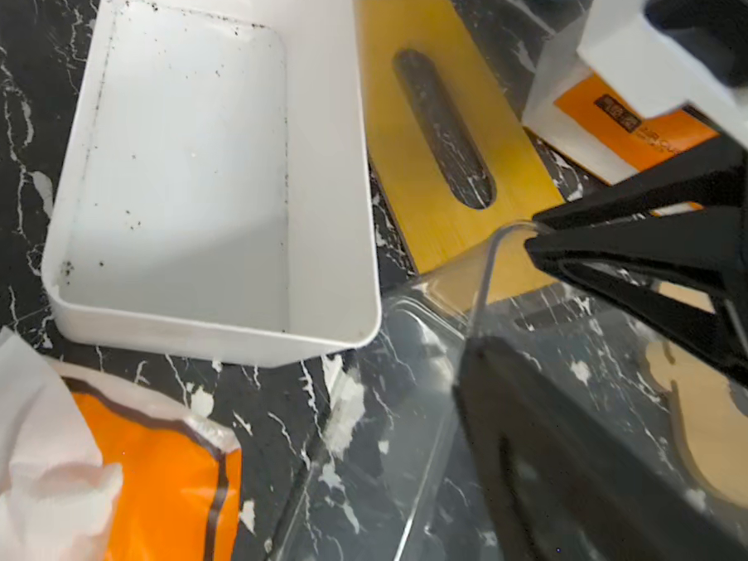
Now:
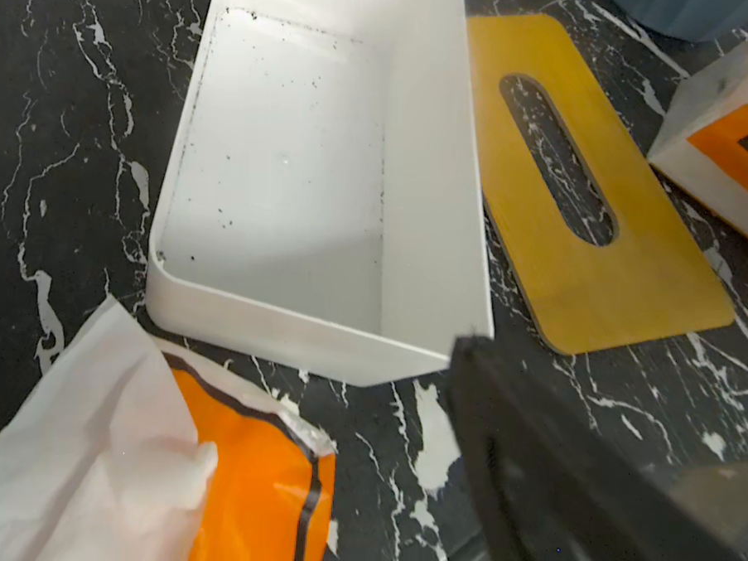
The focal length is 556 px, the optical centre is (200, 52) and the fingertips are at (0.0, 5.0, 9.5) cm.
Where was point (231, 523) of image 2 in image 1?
[138, 536]
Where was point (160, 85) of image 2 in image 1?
[60, 88]
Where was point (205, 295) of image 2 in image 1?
[107, 316]
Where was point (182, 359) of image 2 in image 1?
[84, 380]
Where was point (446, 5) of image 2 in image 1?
out of view
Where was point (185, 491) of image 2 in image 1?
[90, 518]
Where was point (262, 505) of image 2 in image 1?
[169, 513]
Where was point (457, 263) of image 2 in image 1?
[349, 250]
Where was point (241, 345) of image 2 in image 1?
[153, 347]
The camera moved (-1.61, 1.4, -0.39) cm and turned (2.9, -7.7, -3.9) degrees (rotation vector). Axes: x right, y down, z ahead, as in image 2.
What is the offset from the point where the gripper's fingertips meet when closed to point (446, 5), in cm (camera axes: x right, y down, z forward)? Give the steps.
In image 1: out of view, so can't triangulate
Estimated depth ≈ 29.9 cm
Right of the camera = (x - centre x) · depth / focal length = (446 - 200) · 29.9 / 556 = 13.2 cm
Down from the camera = (y - centre y) · depth / focal length = (5 - 52) · 29.9 / 556 = -2.5 cm
Offset = (right, down, depth) - fingertips = (13.2, -2.5, 29.9) - (0.0, 5.0, 9.5) = (13.2, -7.5, 20.4) cm
Would the fingertips close on that exact spot? no
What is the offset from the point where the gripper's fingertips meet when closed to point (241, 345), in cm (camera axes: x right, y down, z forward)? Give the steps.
In image 1: (153, 347)
Lens distortion: small
With the camera's turn undone = (153, 347) rotated by (-2.9, 7.7, 3.9) degrees = (206, 381)
Shift in y = 381 - 345 = 36 px
Pixels from centre = 381 - 52 = 329 px
Depth = (focal length · move down - pixels from centre · move ahead) / shift = (556 · 1.4 - 329 · (-0.39)) / 36 = (778.4 - (-128.31)) / 36 = 906.71 / 36 = 25.2 cm
Right of the camera ≈ 1.9 cm
Down from the camera ≈ 12.5 cm
Offset = (right, down, depth) - fingertips = (1.9, 12.5, 25.2) - (0.0, 5.0, 9.5) = (1.9, 7.5, 15.7) cm
Would the fingertips close on that exact spot? no
